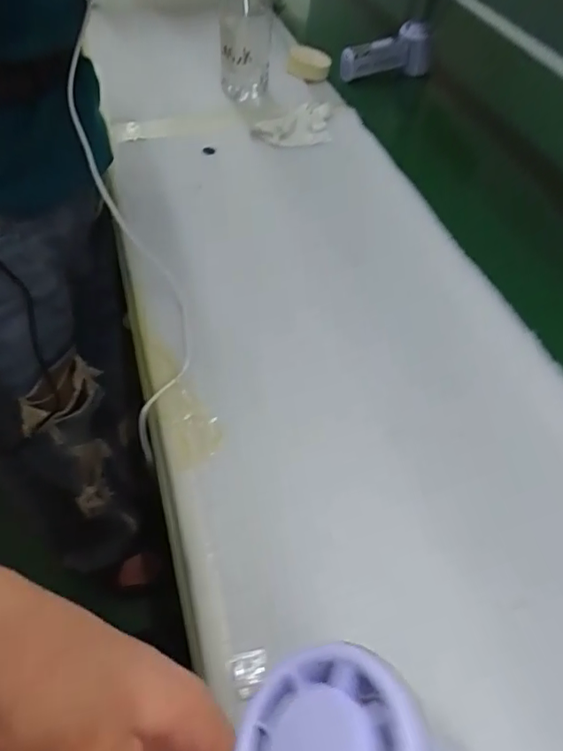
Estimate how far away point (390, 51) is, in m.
0.732
